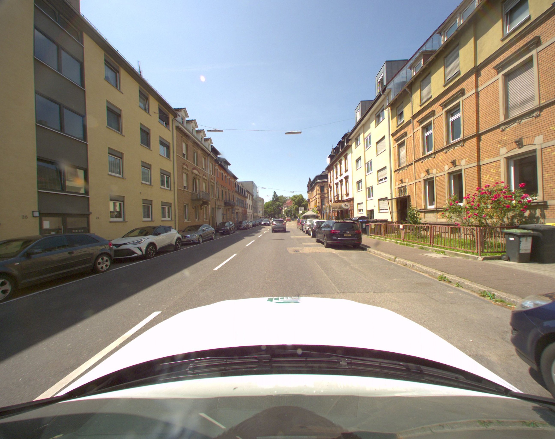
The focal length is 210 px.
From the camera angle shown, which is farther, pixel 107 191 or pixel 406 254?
pixel 107 191

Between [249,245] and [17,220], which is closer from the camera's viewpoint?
[17,220]

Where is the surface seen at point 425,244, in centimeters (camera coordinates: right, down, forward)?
(653, 116, 939)

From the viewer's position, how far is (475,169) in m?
9.68

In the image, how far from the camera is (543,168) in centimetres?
725

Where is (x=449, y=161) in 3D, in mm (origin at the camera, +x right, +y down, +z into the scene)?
(9052, -3037, 11174)

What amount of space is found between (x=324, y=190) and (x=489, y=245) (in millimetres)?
47837

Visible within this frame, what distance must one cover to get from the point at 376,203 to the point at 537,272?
16493mm

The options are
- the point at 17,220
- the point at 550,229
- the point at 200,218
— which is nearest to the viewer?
the point at 550,229

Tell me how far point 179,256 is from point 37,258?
4755mm

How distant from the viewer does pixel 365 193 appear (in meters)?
23.5

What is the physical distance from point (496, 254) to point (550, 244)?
44.8 inches

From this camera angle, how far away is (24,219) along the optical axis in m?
8.19

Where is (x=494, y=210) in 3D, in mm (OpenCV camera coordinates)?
(7805, -266, 7594)

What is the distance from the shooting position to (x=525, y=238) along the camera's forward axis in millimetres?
5900

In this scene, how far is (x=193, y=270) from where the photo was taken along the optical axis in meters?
6.62

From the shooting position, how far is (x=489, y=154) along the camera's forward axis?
9.17 metres

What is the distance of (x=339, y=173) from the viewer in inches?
1334

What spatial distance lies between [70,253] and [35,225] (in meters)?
4.77

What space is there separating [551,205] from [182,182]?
2433 cm

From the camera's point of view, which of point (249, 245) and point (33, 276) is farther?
point (249, 245)

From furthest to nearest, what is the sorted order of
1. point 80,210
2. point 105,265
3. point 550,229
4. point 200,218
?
point 200,218 > point 80,210 > point 105,265 > point 550,229

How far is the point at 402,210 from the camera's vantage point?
1645cm
